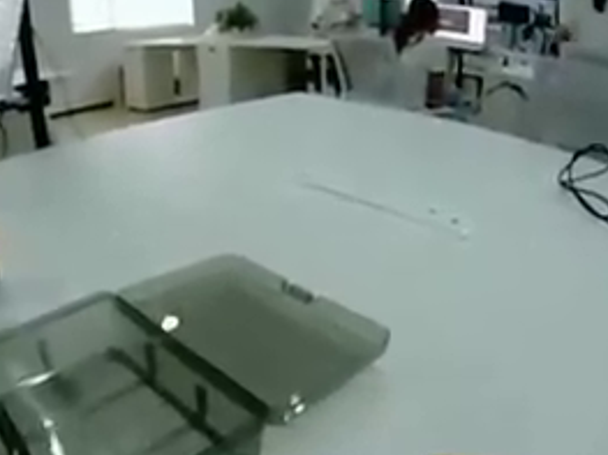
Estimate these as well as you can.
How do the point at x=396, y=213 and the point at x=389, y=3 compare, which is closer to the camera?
point at x=396, y=213
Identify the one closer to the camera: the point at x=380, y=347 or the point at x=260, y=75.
point at x=380, y=347
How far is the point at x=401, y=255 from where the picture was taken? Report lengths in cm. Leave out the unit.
49.4
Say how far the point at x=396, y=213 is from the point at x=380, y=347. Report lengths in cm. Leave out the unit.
30.7
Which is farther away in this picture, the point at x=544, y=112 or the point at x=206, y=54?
point at x=206, y=54
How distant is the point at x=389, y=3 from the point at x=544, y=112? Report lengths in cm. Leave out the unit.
290.0
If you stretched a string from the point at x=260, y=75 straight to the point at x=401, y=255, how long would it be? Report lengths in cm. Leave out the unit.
393.5
